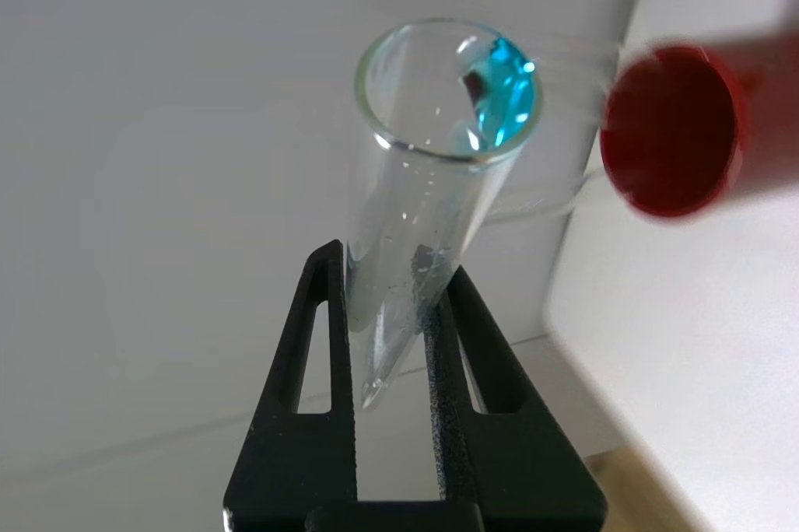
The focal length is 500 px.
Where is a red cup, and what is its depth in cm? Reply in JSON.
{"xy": [721, 119], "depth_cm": 26.1}
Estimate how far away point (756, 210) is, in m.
0.292
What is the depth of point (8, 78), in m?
0.282
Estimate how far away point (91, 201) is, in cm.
34.0
